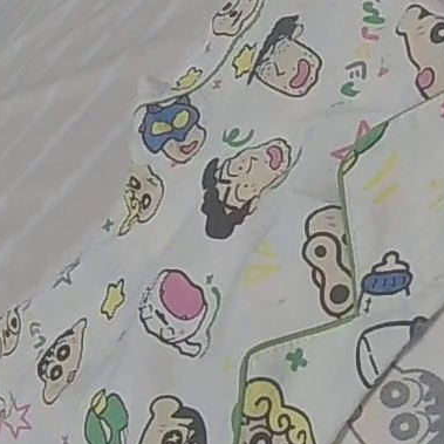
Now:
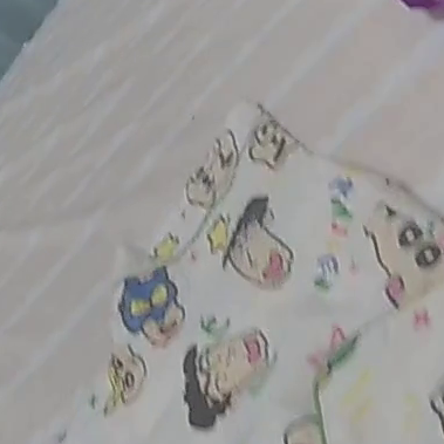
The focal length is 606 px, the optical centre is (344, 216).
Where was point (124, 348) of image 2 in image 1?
[143, 168]
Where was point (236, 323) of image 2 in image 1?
[259, 133]
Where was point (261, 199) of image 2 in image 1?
[291, 18]
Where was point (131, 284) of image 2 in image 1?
[153, 108]
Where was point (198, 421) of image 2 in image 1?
[215, 230]
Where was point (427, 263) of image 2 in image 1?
out of view
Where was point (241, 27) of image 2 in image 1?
out of view
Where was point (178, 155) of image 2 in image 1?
out of view
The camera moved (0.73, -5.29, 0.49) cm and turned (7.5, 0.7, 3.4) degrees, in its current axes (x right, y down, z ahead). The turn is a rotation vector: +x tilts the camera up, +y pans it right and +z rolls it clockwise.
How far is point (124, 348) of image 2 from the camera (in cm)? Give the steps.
Match in image 1: (143, 168)
Lens distortion: too large to triangulate
Estimated depth ~ 33.6 cm
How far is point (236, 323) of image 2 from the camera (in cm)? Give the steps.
Match in image 1: (259, 133)
Lens distortion: small
Corrected for the turn = (259, 133) rotated by (-7.5, -0.7, -3.4) degrees = (250, 218)
Parallax in y = 218 - 323 = -105 px
Pixels from centre = 218 - 216 = 2 px
Depth = (focal length * move down - pixels from centre * move ahead) / parallax = (606 * (-5.29) - 2 * 0.49) / (-105) = (-3205.74 - 0.98) / (-105) = -3206.72 / (-105) = 30.5 cm
